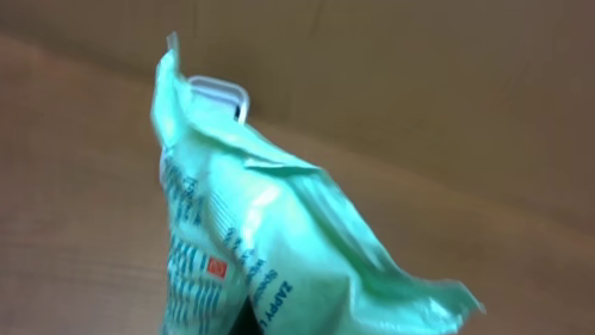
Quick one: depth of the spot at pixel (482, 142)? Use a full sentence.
The distance between the lens and the spot at pixel (482, 142) is 54.6 cm.
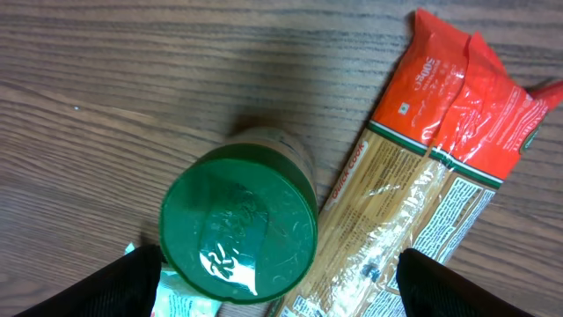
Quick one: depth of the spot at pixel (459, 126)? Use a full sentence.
The distance between the lens and the spot at pixel (459, 126) is 14.0 cm.
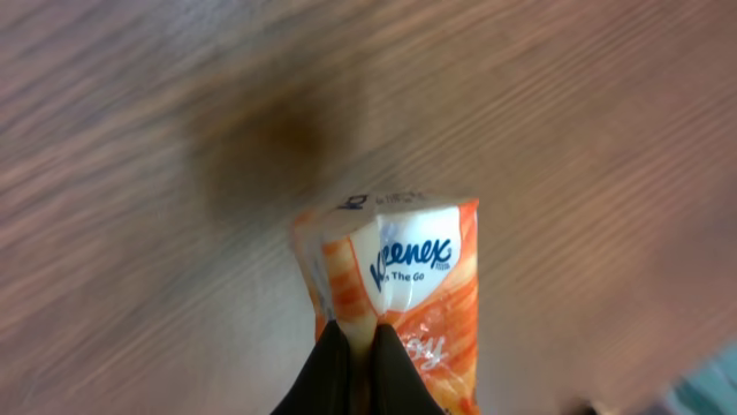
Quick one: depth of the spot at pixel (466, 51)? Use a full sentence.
The distance between the lens and the spot at pixel (466, 51) is 18.2 cm.
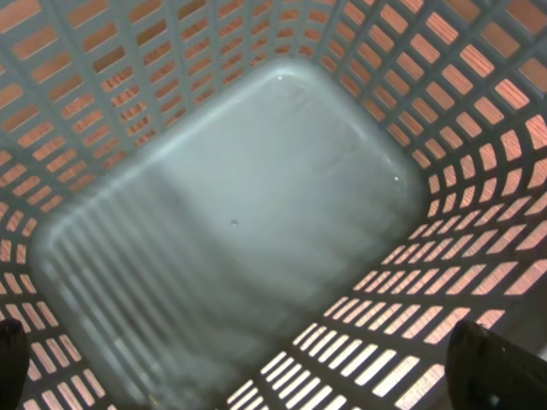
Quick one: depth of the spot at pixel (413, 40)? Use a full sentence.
The distance between the lens and the spot at pixel (413, 40) is 32.3 cm.
